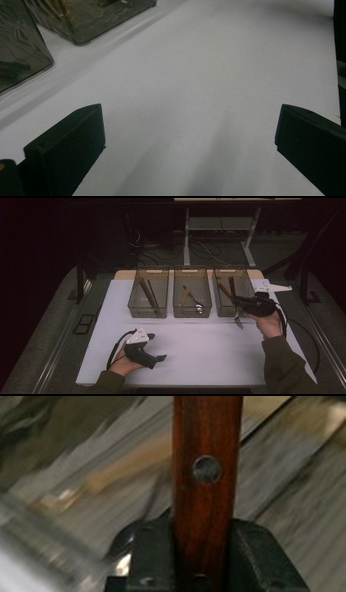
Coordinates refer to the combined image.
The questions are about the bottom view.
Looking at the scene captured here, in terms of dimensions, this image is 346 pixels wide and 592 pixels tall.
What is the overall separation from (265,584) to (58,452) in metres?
0.297

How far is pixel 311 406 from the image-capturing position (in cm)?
31.9

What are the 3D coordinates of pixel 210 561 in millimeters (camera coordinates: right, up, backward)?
(8, -14, -89)

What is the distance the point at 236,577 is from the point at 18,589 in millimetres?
228

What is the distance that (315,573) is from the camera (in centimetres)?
27.0

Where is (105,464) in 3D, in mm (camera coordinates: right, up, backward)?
(-58, 25, -373)

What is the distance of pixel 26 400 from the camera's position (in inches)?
12.62

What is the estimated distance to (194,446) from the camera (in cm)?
8.4

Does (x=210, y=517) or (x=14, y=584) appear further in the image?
(x=14, y=584)

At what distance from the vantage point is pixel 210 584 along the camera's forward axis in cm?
9.0

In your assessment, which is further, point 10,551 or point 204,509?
point 10,551

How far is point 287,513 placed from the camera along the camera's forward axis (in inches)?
9.66

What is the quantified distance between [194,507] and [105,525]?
23.7 centimetres

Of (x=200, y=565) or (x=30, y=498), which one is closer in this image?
(x=200, y=565)

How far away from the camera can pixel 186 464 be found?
8.5 cm

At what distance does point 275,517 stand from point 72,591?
12.5 centimetres

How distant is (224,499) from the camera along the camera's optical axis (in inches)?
3.41
